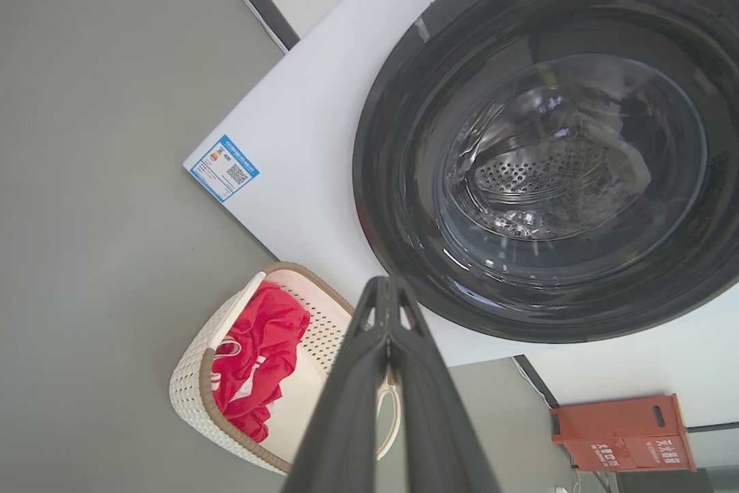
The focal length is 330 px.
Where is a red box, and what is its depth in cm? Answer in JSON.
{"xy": [623, 434], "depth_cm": 120.6}
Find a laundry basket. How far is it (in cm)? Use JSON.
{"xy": [191, 386], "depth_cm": 35.7}
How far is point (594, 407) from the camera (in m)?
1.330
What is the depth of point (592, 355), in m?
1.169
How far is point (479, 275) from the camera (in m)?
0.508
